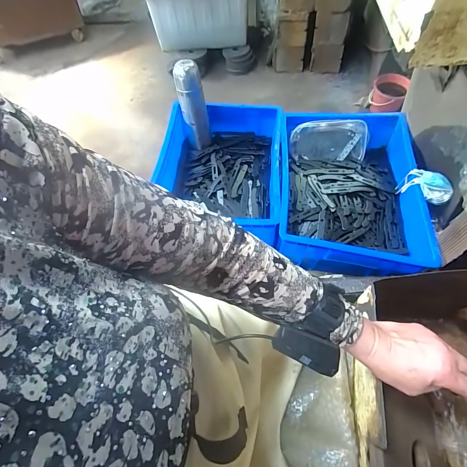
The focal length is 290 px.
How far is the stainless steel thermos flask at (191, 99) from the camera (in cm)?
75.1
